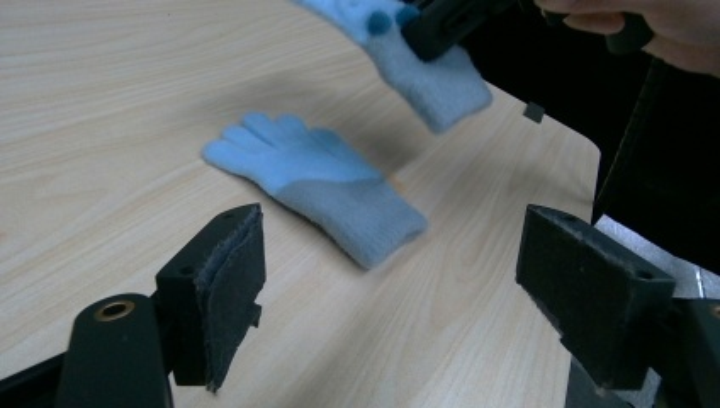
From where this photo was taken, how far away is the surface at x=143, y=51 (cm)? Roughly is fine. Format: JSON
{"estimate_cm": 27}

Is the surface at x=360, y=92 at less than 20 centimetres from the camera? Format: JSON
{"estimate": false}

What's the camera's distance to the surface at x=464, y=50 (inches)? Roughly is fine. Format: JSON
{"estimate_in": 8}

